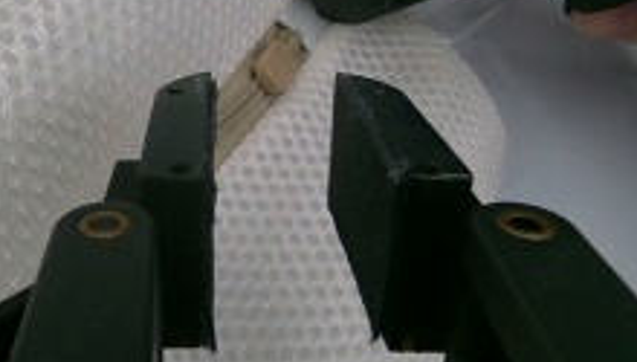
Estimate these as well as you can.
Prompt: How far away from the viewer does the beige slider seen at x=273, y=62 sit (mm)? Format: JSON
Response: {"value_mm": 158}

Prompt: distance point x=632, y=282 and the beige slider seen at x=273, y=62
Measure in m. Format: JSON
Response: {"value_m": 0.141}

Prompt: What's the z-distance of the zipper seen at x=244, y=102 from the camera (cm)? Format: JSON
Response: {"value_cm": 15.5}

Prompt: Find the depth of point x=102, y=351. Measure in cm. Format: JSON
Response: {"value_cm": 5.4}

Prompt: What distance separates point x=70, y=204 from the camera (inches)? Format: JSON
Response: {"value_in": 4.4}

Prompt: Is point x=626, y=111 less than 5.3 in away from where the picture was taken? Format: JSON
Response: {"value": false}

